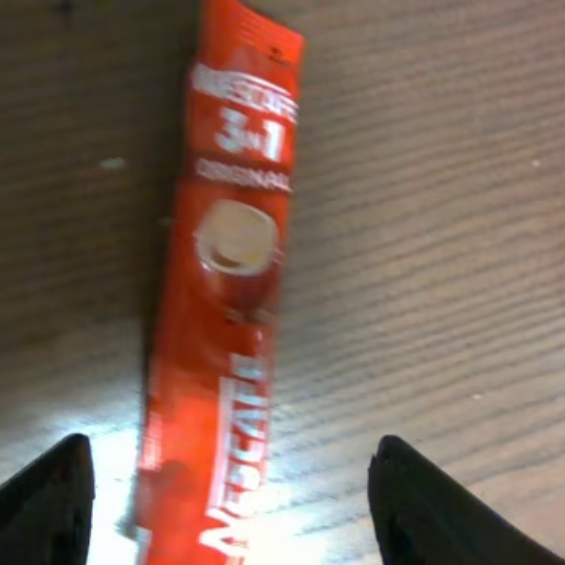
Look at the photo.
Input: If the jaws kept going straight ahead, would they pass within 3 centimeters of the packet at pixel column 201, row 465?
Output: Yes
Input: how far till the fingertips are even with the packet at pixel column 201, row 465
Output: About 9 millimeters along the axis.
